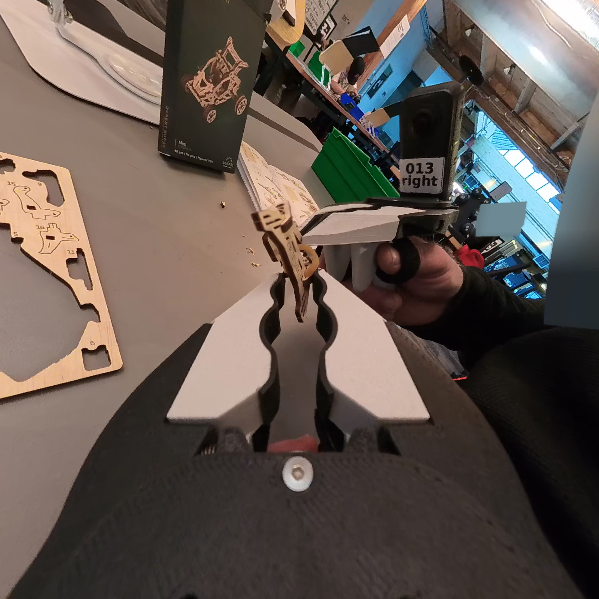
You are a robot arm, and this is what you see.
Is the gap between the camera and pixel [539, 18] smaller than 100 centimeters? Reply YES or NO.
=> NO.
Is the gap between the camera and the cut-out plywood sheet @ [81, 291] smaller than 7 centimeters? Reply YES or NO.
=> NO.
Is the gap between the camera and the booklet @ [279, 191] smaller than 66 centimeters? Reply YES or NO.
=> YES.
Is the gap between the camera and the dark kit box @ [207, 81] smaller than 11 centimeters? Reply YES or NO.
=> NO.
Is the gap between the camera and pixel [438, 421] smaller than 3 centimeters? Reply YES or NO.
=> NO.
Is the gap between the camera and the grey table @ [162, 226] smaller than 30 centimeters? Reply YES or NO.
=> YES.
